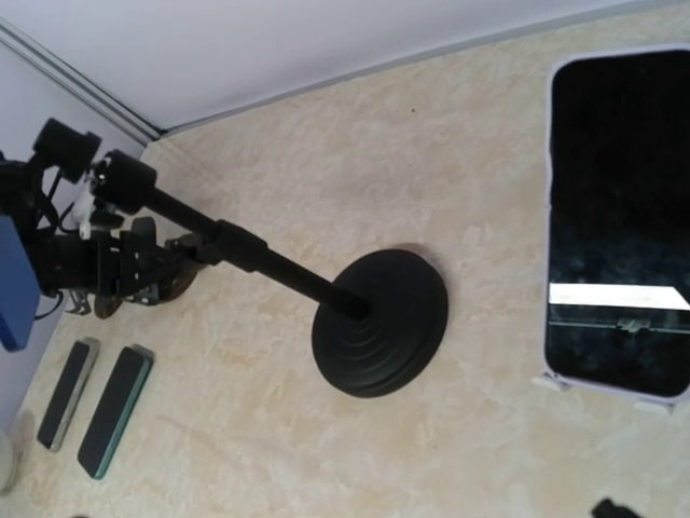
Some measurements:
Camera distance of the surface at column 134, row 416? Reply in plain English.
The distance between the lens and the surface at column 134, row 416 is 556mm.
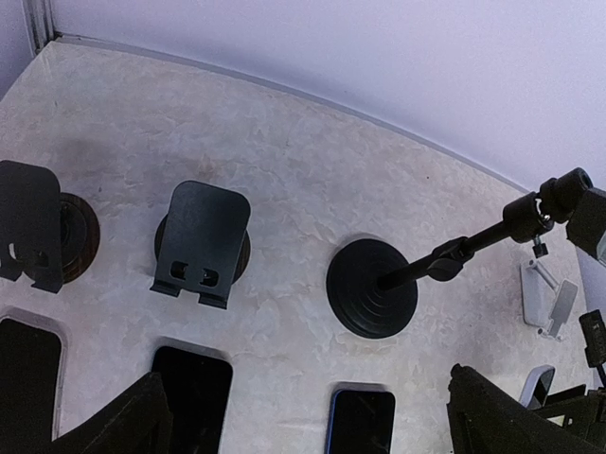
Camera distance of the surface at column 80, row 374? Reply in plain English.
The distance between the lens and the surface at column 80, row 374 is 225mm.
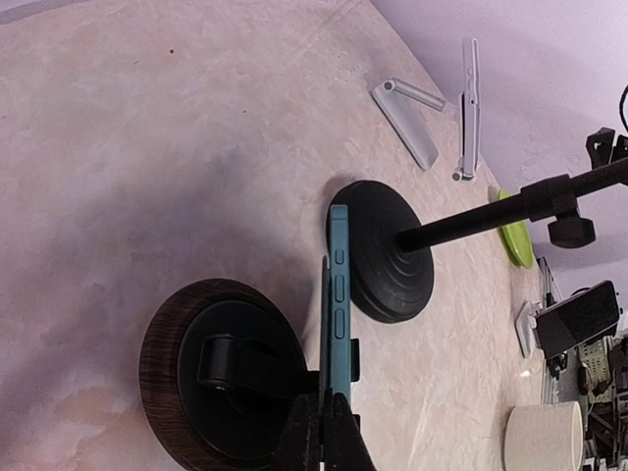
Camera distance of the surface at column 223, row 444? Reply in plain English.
The distance between the lens and the surface at column 223, row 444 is 108mm.
